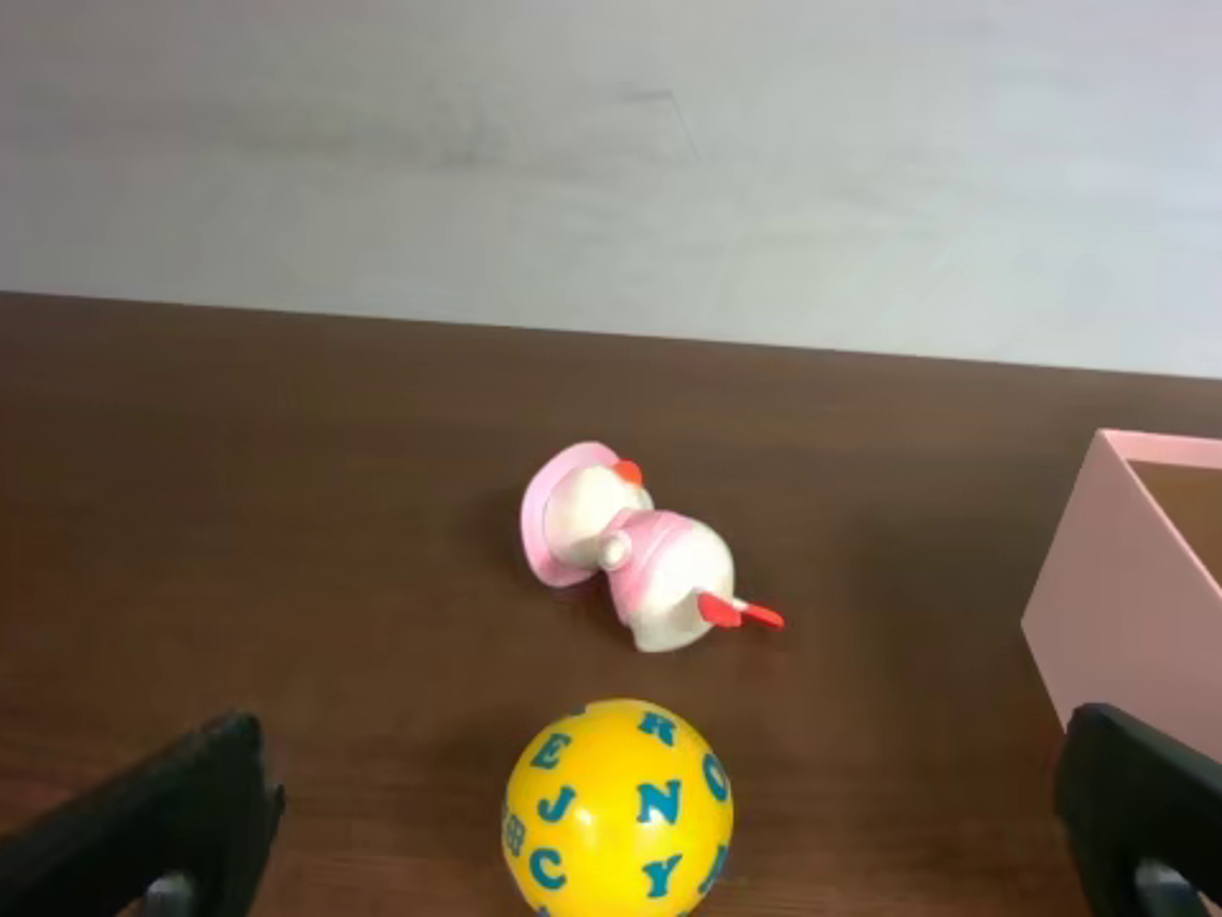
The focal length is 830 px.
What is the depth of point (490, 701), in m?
0.315
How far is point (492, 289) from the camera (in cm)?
60.2
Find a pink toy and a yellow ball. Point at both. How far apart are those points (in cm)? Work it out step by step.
Pink toy: pixel (596, 526), depth ≈ 34.9 cm
Yellow ball: pixel (617, 806), depth ≈ 22.3 cm
Gap across the image ≈ 6.8 cm
Depth gap = 34.9 - 22.3 = 12.6 cm
Straight-line distance = sqrt(gap across the image^2 + depth gap^2) = sqrt(6.8^2 + 12.6^2) = 14.3 cm
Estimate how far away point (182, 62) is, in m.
0.531
